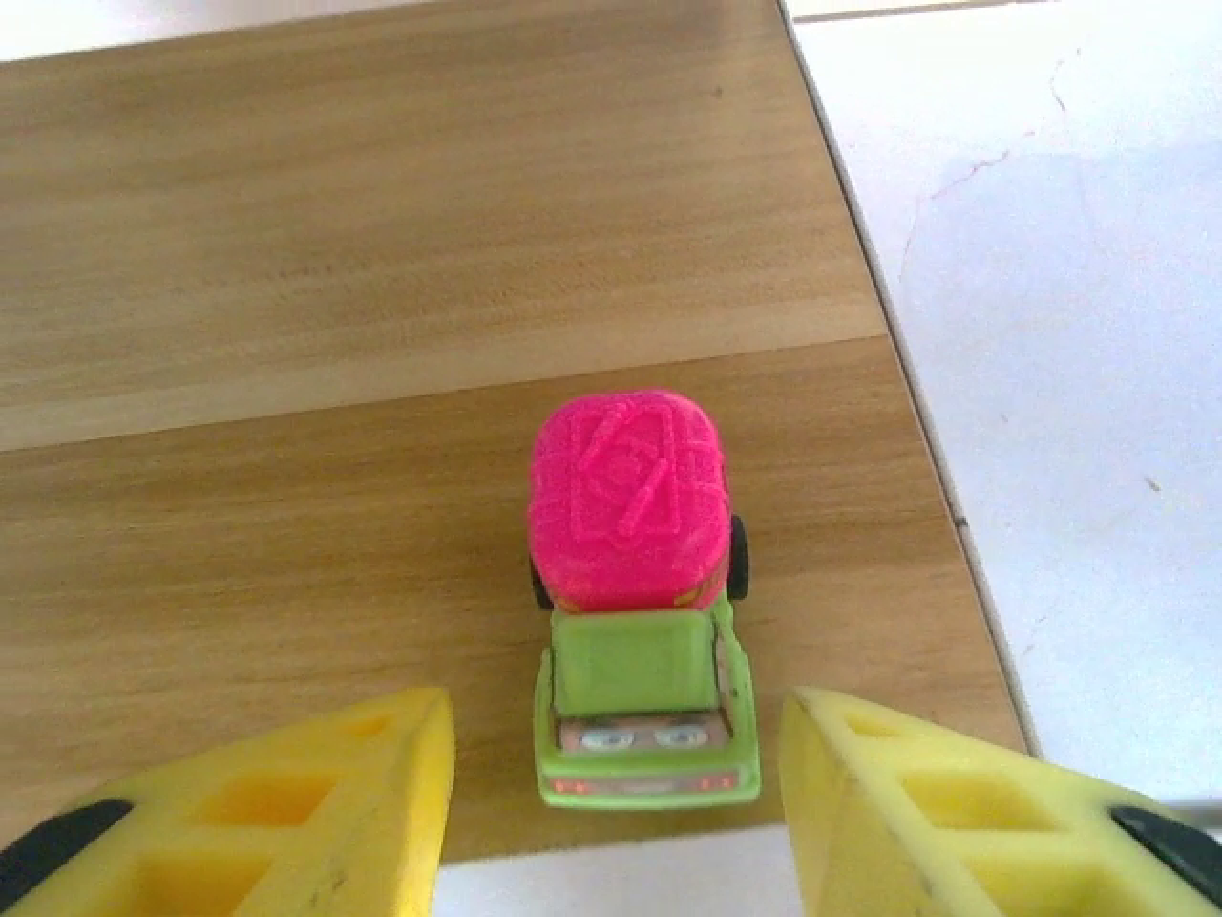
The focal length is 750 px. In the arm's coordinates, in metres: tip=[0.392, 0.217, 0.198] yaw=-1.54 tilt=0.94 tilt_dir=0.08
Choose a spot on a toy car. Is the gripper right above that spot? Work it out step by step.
Toy car: at (642, 614)
Where the gripper would land: (618, 727)
Gap right in the image ≈ 0.003 m
Gap up in the image ≈ 0.013 m
Image right, in the arm's axes = (cos(yaw), sin(yaw)) = (cos(-1.54), sin(-1.54)) = (0.031, -1.000)
Image up, in the arm's axes = (-sin(yaw), cos(yaw)) = (1.000, 0.031)
Move = gap right · image right + gap up · image up = 0.003 · (0.031, -1.000) + 0.013 · (1.000, 0.031) = (0.013, -0.003) m
New position = tip + move = (0.392, 0.217) + (0.013, -0.003) = (0.405, 0.214) m
Length of the move = √(0.013² + (-0.003)²) = 0.013 m
Lined up (within 0.02 m)? 0.013 < 0.02, so yes
